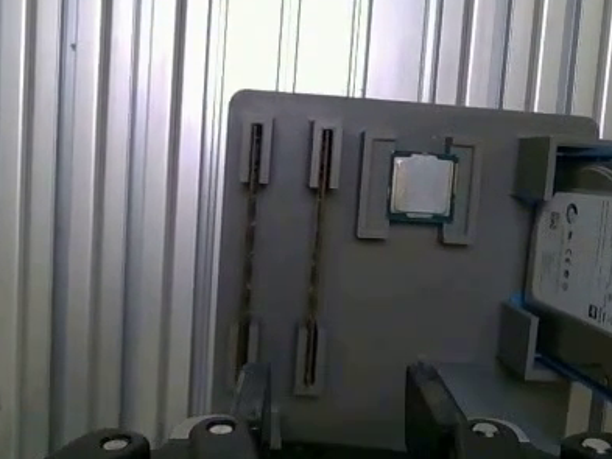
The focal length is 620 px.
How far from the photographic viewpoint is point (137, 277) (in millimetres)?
340

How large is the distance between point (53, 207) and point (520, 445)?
0.951ft

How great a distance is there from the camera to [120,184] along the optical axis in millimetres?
333

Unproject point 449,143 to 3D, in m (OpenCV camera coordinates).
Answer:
(0.076, -0.046, 0.328)

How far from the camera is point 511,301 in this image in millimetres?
347

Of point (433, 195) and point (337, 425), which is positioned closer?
point (433, 195)

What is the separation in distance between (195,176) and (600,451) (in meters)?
0.263

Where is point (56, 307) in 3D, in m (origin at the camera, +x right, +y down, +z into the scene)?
(-0.138, 0.043, 0.339)

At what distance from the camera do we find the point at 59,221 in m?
0.334

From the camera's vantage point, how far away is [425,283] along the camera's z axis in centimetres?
34.3

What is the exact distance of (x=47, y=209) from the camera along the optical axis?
0.332 metres

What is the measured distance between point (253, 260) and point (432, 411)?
21.4cm

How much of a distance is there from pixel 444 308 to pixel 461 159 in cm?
8.3

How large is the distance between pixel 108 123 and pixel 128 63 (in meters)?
0.034

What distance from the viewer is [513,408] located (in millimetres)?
357

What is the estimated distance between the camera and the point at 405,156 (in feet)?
1.062

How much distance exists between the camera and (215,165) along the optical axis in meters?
0.336

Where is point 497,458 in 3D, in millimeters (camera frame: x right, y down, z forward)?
(31, 37, 100)

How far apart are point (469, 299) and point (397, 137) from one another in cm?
9.9
